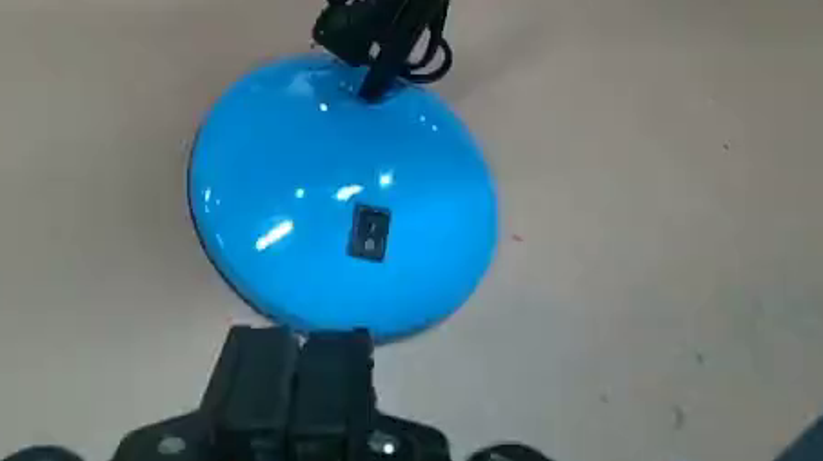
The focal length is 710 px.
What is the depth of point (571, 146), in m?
0.372
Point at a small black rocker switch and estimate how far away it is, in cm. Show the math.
Location: (369, 233)
Opposite edges: (366, 258), (372, 206)
Size in the image = sqrt((372 - 366)^2 + (258 - 206)^2) = 52 px
Physical size ≈ 2.0 cm
Depth = focal length * physical size / size in the image = 710 * 2.0 / 52 = 27.3 cm
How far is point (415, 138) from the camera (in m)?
0.327
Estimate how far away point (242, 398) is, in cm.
11.7
